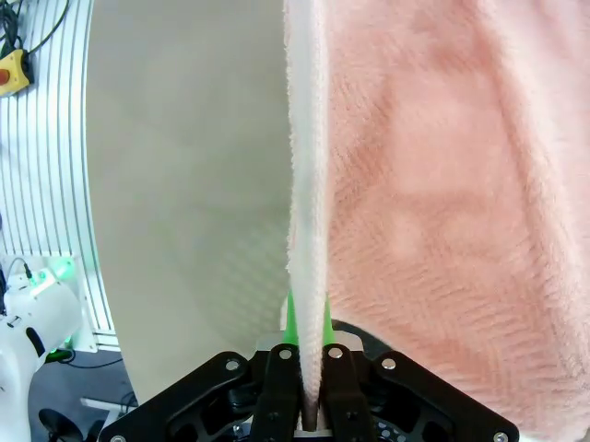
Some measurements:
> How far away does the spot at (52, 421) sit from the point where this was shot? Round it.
~67 inches.
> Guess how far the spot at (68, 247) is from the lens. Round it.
~23 inches.
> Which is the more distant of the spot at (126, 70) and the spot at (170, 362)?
The spot at (170, 362).
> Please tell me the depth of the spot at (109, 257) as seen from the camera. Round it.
~18 inches.
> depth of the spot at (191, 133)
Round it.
~17 inches.
